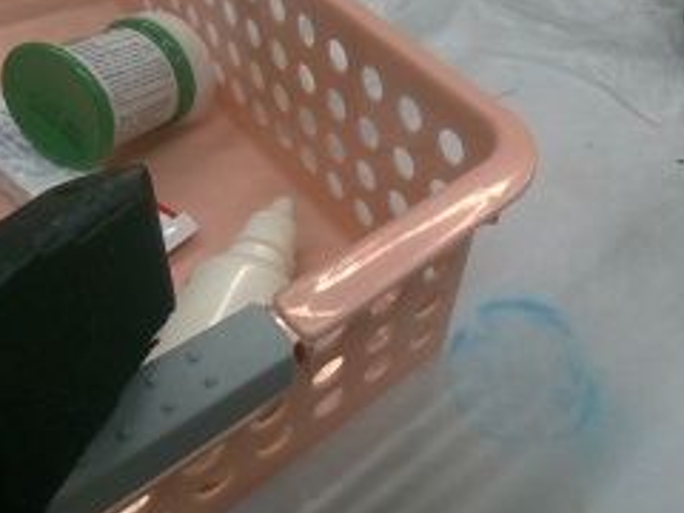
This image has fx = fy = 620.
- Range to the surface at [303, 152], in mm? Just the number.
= 208
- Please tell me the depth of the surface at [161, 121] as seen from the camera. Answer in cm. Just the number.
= 22.7
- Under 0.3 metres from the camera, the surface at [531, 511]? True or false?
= true
